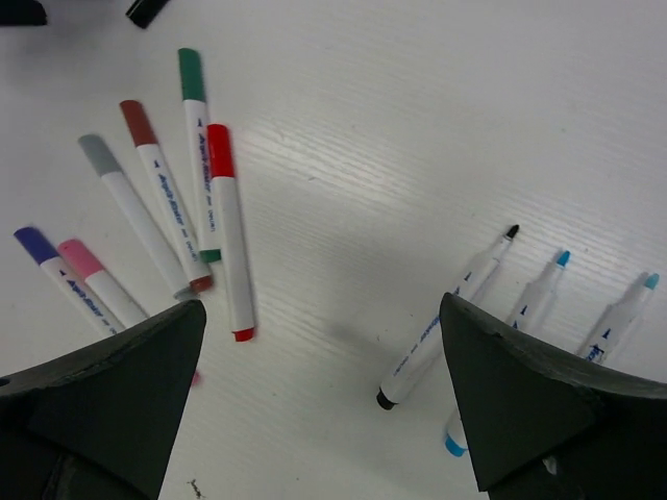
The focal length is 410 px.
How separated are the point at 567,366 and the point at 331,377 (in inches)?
6.19

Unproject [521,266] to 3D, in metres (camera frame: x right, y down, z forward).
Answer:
(0.091, 0.006, 0.201)

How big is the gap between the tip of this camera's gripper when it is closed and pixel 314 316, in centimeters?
7.9

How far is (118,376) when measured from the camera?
90 mm

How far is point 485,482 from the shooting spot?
4.22 inches

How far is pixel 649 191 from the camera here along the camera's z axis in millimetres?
187

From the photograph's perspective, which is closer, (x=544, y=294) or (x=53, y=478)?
(x=53, y=478)

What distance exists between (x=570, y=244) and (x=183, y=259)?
205 mm

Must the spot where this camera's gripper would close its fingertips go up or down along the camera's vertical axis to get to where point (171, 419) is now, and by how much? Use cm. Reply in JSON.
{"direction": "down", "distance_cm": 2.9}

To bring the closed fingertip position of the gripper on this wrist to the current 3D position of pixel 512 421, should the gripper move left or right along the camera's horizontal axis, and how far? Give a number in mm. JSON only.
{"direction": "right", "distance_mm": 44}

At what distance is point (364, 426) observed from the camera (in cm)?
22.1

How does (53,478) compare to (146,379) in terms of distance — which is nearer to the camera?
(53,478)

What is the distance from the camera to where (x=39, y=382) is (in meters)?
0.074

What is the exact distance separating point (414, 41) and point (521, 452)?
0.640 ft

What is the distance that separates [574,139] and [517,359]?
0.151 m

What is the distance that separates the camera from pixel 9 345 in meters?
0.277

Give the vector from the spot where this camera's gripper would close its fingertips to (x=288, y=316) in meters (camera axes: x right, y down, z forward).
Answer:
(-0.021, 0.016, 0.080)

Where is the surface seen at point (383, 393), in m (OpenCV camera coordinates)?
(0.025, 0.074, 0.217)

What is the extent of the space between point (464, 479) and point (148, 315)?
0.661 feet

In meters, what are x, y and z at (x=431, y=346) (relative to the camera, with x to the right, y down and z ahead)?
(0.050, 0.048, 0.212)

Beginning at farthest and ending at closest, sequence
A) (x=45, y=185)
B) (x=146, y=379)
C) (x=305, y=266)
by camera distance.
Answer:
(x=45, y=185) > (x=305, y=266) > (x=146, y=379)

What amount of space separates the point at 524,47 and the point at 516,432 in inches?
7.25

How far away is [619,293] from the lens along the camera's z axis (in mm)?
191

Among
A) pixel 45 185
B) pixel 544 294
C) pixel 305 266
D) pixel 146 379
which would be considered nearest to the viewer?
pixel 146 379

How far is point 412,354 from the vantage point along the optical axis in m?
0.214

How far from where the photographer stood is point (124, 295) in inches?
9.96

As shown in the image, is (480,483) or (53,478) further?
(480,483)
